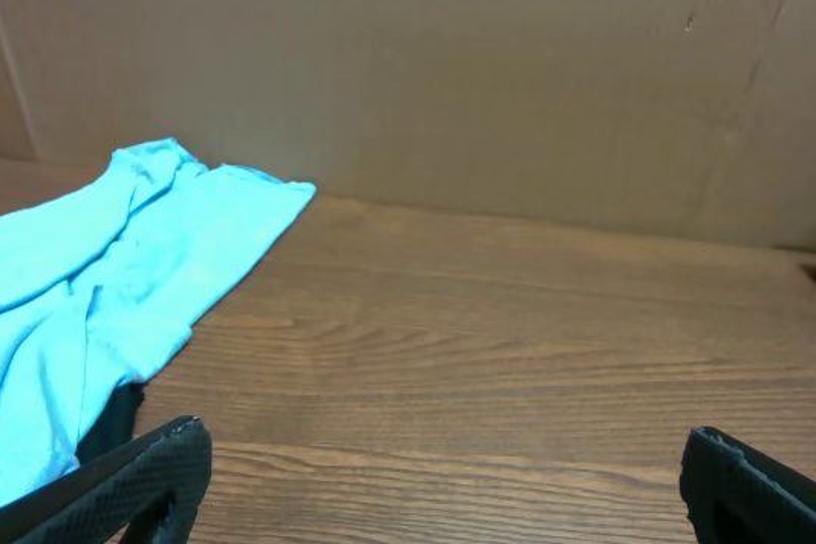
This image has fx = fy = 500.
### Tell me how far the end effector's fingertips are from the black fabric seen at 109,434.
About 10.3 in straight-line.

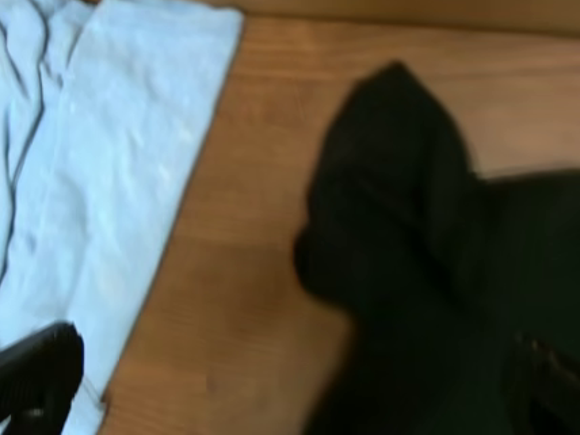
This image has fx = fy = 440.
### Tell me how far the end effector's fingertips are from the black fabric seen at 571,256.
About 8.7 in straight-line.

